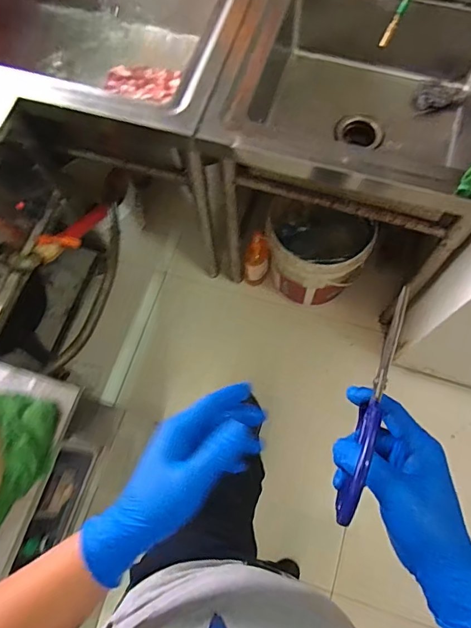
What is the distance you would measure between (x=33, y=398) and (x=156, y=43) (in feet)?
3.41

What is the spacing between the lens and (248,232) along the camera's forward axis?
5.005ft

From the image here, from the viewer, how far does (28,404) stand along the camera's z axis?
0.69m

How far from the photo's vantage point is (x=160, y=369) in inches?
63.64

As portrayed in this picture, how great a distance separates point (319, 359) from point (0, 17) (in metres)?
1.38

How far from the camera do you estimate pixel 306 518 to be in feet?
4.58

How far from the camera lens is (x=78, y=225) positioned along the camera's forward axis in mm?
1325

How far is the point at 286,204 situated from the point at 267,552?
111.9 cm

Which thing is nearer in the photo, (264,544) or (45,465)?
(45,465)

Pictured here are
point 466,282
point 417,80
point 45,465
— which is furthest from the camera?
point 417,80

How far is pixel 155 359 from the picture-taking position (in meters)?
1.63

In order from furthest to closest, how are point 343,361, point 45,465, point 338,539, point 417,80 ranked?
point 343,361 > point 338,539 > point 417,80 > point 45,465

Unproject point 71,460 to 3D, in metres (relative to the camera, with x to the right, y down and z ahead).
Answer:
(-0.308, 0.276, 0.838)

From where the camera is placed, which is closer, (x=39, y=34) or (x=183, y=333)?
(x=39, y=34)

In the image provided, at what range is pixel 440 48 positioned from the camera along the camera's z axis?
1102 mm

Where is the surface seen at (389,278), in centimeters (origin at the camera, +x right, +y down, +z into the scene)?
(55.1, -12.5, 157.7)

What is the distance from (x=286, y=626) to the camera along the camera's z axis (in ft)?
1.19

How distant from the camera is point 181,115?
2.980 ft

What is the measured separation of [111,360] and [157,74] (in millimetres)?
962

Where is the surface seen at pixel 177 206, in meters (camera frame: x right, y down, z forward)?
(-0.229, -0.428, 1.765)

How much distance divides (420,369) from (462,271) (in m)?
0.47

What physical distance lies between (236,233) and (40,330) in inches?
28.84

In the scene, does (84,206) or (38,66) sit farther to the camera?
(84,206)
